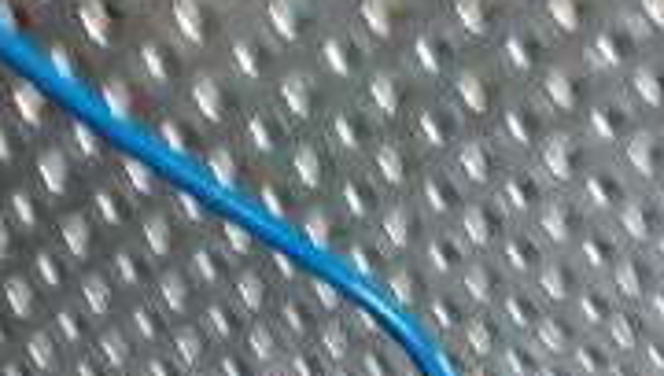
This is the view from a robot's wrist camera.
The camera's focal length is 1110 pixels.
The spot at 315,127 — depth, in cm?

26.4 cm

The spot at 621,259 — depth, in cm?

28.0 cm

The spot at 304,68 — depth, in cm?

25.5 cm

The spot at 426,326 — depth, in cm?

30.0 cm

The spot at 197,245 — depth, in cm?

28.9 cm

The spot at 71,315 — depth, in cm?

31.0 cm

